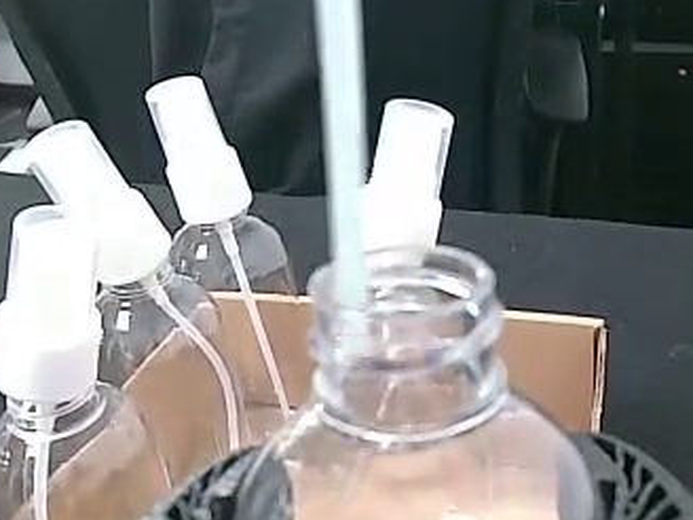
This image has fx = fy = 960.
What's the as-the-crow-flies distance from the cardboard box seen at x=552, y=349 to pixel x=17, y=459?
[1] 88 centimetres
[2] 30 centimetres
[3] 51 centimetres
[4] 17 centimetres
4
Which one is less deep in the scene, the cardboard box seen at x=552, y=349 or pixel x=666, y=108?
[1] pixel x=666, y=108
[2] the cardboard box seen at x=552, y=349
2
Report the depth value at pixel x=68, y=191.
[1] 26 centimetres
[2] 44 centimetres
1
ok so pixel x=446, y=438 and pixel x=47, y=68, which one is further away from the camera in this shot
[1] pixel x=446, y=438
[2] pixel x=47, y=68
2
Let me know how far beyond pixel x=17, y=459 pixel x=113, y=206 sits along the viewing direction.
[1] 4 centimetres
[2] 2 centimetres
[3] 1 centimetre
1
